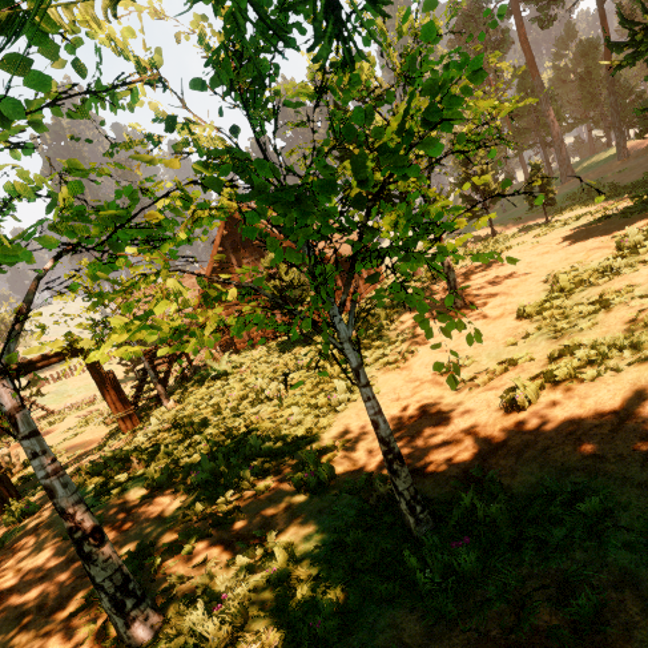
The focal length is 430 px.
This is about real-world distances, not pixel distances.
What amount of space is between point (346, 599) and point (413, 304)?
3.34 meters

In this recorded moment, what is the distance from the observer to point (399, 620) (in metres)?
3.41

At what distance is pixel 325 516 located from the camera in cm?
564

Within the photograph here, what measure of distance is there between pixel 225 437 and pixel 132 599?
18.9 feet

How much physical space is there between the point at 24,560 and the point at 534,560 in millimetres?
8964

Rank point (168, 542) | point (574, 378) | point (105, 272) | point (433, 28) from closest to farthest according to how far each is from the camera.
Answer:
point (433, 28)
point (105, 272)
point (574, 378)
point (168, 542)

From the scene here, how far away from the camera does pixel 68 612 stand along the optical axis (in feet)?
18.8

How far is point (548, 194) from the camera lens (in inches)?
918

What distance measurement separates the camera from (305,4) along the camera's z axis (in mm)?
1572

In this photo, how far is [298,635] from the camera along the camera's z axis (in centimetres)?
362

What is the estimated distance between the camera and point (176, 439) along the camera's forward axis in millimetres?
11476

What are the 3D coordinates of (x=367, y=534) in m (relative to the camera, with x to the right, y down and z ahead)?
(0.53, 2.47, 4.77)

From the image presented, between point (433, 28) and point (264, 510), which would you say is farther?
point (264, 510)

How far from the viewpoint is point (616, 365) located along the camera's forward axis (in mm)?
5465

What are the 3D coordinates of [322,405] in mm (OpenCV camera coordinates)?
(7, 1972, 10045)

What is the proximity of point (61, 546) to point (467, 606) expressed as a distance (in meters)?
7.73

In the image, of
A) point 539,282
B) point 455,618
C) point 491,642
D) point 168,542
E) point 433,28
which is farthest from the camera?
point 539,282

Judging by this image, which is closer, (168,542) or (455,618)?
(455,618)

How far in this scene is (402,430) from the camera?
7378mm

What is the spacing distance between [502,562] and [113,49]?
498 centimetres

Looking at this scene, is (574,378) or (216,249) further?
(216,249)

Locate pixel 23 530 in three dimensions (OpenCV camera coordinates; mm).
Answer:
(-6566, 4588, 9623)

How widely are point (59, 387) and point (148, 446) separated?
4196 cm
